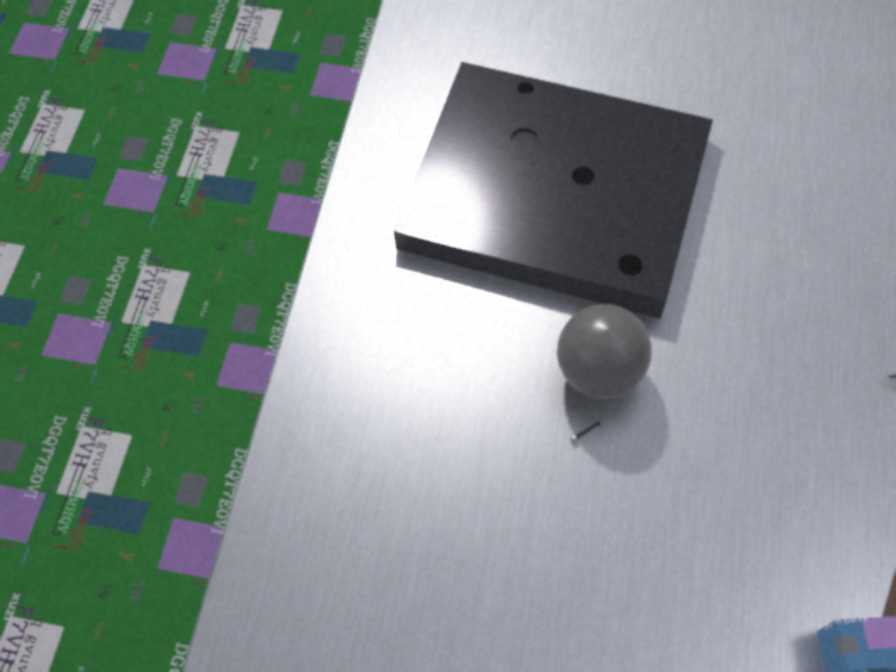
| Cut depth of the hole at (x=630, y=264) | 0.5 inches |
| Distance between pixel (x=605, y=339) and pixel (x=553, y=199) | 5.0 inches |
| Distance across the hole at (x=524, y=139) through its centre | 0.8 inches |
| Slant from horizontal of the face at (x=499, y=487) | 0 degrees |
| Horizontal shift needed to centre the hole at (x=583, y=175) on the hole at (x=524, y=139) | 1.9 inches |
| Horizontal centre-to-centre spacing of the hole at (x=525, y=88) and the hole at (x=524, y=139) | 1.7 inches |
